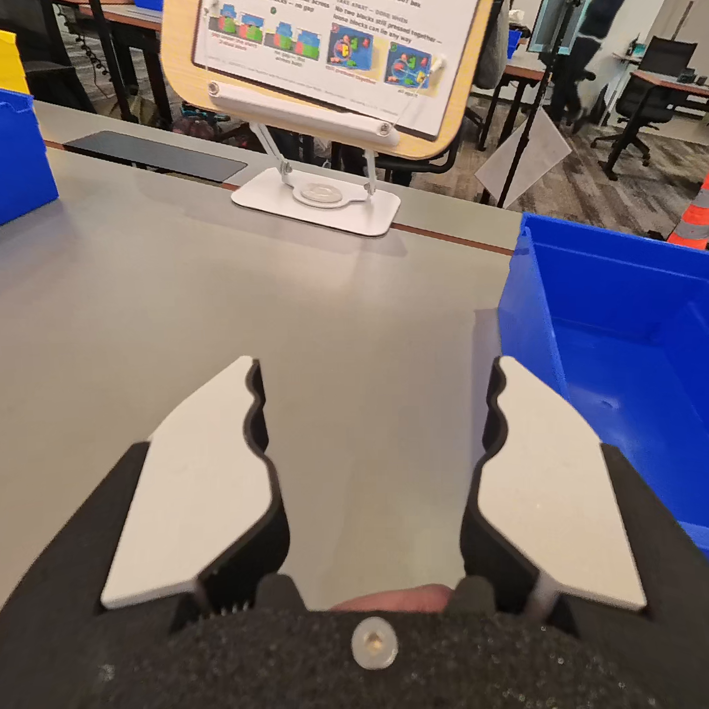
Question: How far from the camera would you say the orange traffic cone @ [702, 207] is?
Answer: about 140.8 cm

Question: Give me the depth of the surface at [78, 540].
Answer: about 6.7 cm

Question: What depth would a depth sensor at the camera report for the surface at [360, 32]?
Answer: about 42.4 cm

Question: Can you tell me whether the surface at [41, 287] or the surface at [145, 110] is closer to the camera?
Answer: the surface at [41, 287]

